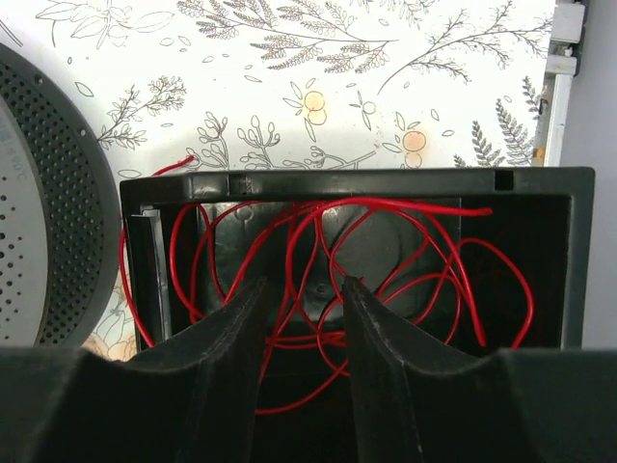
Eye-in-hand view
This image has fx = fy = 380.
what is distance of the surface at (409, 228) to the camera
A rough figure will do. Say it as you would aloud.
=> Twenty-one centimetres
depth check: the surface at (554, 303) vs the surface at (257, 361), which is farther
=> The surface at (554, 303)
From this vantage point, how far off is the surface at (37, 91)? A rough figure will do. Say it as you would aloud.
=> Eighteen centimetres
